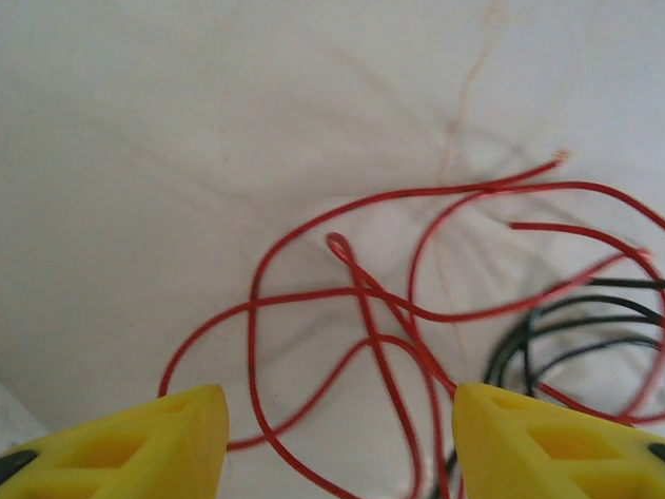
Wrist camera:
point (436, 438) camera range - 172 mm.
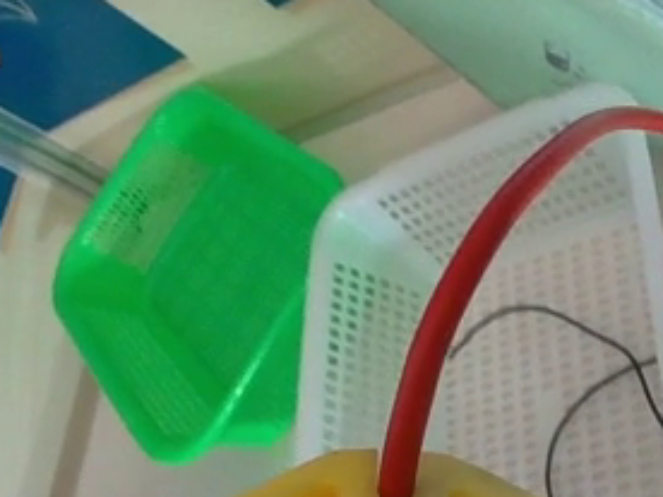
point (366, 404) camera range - 666 mm.
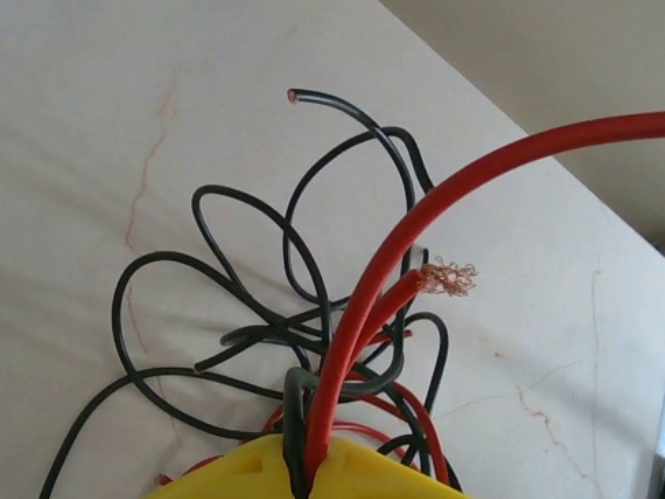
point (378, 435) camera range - 231 mm.
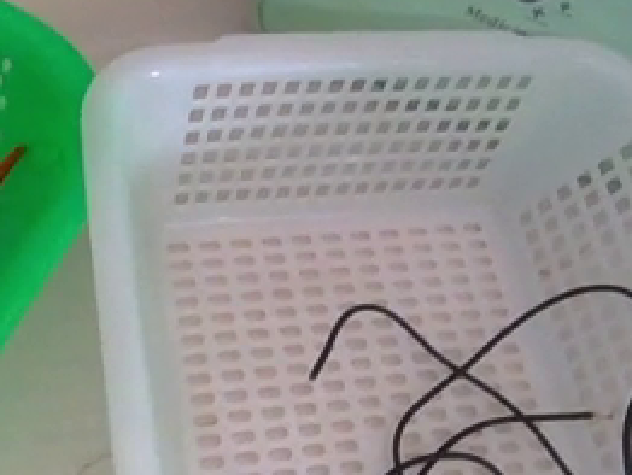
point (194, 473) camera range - 413 mm.
